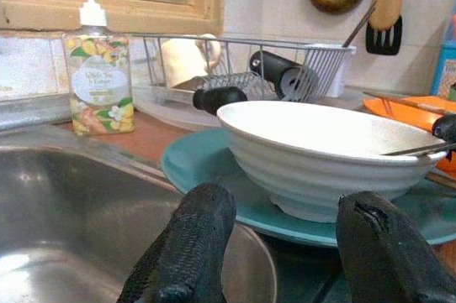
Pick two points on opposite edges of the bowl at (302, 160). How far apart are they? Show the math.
Physical size ≈ 11.6 cm
Endpoints: (231, 149), (419, 180)
Size in the image = √((419 - 231)² + (180 - 149)²) = 191 px
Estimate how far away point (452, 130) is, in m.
0.231
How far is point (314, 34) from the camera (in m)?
0.811
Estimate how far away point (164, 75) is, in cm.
54.8
